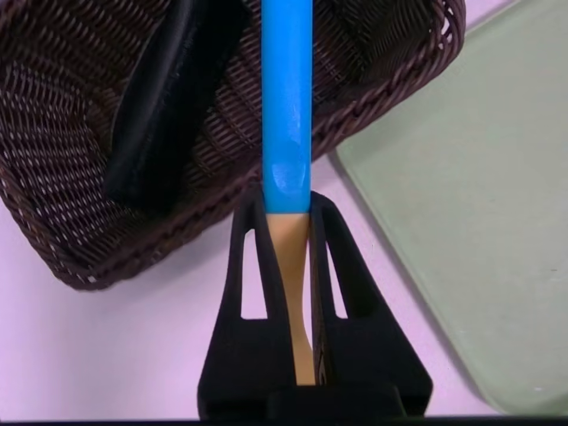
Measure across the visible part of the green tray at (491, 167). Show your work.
Physical size ≈ 28.2 cm
Edges: (487, 23), (487, 399)
Apparent size = 399 - 23 = 376 px
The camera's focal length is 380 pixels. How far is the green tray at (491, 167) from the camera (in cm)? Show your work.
Distance from the camera = focal length · physical size / apparent size = 380 · 28.2 / 376 = 28.5 cm
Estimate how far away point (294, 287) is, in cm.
12.0
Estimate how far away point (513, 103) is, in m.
0.279
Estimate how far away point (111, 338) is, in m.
0.366
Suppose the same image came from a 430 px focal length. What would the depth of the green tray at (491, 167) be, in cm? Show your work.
Distance from the camera = focal length · physical size / apparent size = 430 · 28.2 / 376 = 32.2 cm
